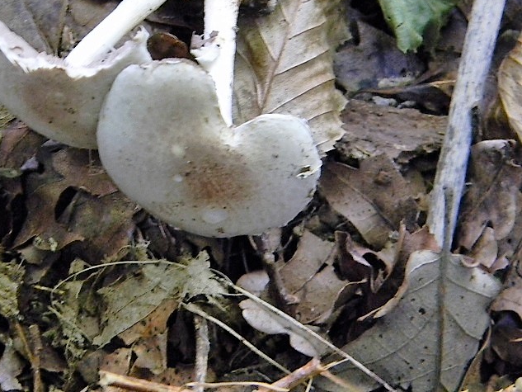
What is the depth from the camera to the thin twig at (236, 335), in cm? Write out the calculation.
Edge pixels: (184, 303), (290, 372)
Real size across the view ~ 3.5 cm
Size in pixels = sqrt((290 - 184)**2 + (372 - 303)**2) = 126 px
Focal length ~ 1580 px
Depth = focal length * real size / size in pixels = 1580 * 3.5 / 126 = 43.9 cm
